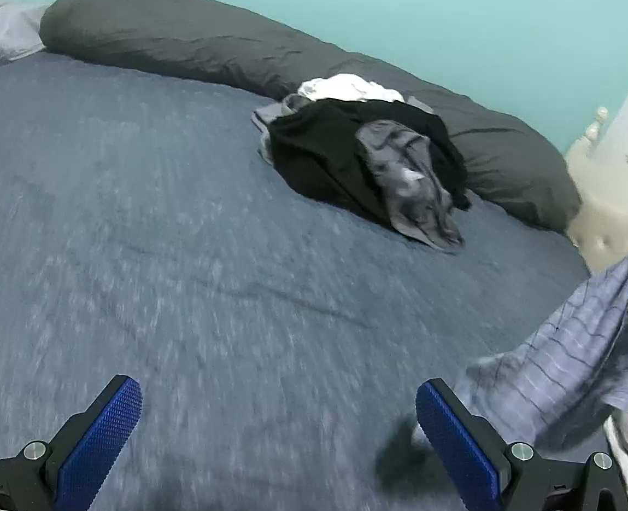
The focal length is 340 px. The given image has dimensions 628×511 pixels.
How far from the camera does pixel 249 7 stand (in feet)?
2.771

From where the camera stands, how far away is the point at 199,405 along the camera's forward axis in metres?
0.257

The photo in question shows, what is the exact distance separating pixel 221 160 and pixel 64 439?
51.7cm

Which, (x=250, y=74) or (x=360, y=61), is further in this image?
(x=360, y=61)

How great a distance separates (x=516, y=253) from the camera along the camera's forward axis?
0.770 metres

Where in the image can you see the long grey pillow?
(179, 35)

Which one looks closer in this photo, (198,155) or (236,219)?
(236,219)

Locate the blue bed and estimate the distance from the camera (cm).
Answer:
(113, 244), 32.8 cm

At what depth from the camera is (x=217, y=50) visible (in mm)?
680

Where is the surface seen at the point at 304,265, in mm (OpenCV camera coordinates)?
(-12, 13, 433)

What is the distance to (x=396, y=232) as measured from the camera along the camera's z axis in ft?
1.930

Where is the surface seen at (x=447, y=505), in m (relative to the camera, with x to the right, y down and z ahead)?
(0.156, 0.267, 0.273)

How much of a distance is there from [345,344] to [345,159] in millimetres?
325

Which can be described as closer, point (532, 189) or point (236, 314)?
point (236, 314)

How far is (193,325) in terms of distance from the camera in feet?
1.007

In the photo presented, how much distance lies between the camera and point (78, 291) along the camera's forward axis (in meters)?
0.270

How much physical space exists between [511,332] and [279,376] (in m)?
0.459

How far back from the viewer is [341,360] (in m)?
0.353

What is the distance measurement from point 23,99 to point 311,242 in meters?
0.663
